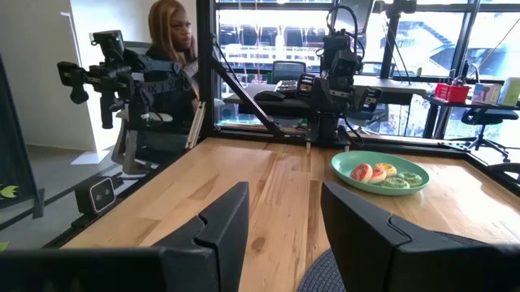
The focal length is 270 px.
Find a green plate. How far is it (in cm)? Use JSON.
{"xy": [347, 161], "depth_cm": 63.0}
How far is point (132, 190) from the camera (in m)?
0.48
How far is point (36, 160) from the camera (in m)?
2.75
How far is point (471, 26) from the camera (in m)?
3.08
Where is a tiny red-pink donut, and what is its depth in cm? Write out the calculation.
Position in the image: (361, 173)
Endpoints: (351, 173), (372, 173)
Span in the image = 372 - 351 = 21 px
Real span ≈ 4.0 cm
Distance from the camera = focal length * real span / span in the image = 270 * 4.0 / 21 = 51.4 cm
